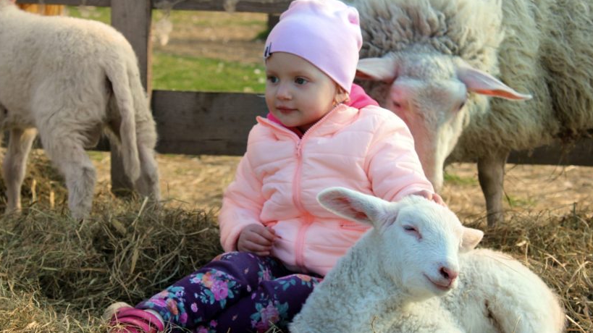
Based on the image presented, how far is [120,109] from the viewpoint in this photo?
169 inches

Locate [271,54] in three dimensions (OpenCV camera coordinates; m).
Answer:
(-0.09, -0.42, 3.35)

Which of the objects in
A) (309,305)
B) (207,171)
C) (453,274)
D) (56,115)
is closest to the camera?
(453,274)

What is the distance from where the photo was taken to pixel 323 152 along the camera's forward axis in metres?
3.32

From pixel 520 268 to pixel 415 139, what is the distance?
1.03 meters

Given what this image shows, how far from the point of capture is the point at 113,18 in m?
5.35

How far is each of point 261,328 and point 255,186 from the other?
64cm

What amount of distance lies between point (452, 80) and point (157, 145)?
2.14 m

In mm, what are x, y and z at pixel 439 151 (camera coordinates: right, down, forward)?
(655, -68, 4105)

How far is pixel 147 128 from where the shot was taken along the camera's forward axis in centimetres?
458

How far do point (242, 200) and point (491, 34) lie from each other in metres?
1.69

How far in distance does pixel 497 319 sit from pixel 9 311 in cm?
162

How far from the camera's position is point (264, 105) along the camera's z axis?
5.47m

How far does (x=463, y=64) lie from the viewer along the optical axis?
14.0 feet

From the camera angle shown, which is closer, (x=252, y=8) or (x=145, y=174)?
(x=145, y=174)

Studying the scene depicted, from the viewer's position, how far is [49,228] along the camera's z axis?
4.02 meters

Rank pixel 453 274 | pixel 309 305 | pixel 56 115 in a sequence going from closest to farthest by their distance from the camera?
1. pixel 453 274
2. pixel 309 305
3. pixel 56 115

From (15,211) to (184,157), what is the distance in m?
3.19

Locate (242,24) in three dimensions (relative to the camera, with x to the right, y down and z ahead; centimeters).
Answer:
(-106, -278, 1755)

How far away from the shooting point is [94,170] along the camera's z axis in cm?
429

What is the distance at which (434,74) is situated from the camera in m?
4.12

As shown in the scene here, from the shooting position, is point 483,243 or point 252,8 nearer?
point 483,243
